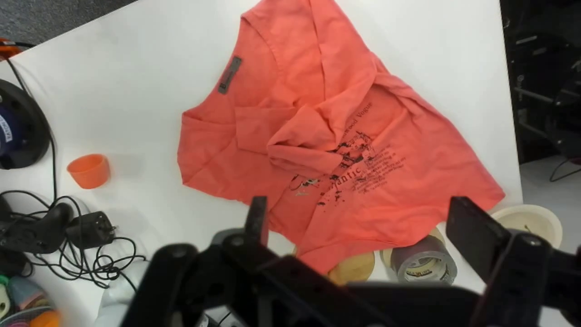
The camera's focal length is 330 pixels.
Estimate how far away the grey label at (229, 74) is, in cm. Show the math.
Physical size ≈ 6.3 cm
Edges: (220, 92), (238, 57)
Apparent size = √((238 − 220)² + (92 − 57)²) = 39 px
Distance from the camera = focal length × physical size ÷ apparent size = 330 × 6.3 ÷ 39 = 53.3 cm
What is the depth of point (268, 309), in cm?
9.7
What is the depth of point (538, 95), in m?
0.928
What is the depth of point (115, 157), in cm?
59.7
